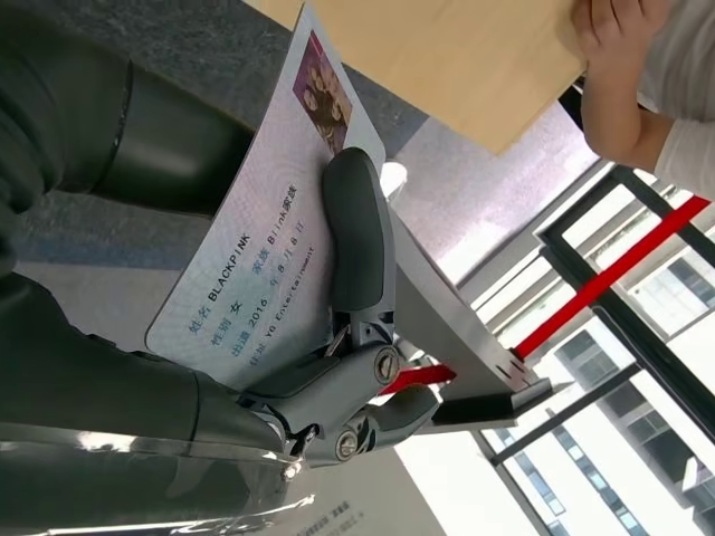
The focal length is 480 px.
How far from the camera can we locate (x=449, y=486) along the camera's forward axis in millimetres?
3207

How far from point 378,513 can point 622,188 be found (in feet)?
9.013

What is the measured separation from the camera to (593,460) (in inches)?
133.22

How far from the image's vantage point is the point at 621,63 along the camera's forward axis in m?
0.580

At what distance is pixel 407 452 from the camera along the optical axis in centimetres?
315.1

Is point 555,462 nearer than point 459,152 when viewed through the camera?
No

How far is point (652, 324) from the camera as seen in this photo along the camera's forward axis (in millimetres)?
3276

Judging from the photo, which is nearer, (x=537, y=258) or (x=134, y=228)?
(x=134, y=228)

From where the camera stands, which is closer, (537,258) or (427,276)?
(427,276)

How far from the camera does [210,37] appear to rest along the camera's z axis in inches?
43.95

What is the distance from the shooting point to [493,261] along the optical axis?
3500 mm

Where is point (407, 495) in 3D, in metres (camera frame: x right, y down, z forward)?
(0.310, 1.419, 2.975)

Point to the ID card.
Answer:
(261, 239)

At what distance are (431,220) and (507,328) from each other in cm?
206.3

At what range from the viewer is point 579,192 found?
326.3cm

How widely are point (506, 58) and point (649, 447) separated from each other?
3.517 metres

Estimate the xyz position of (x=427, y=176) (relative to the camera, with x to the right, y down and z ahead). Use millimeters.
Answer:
(307, -401, 2134)

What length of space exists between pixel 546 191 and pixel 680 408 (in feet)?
5.265
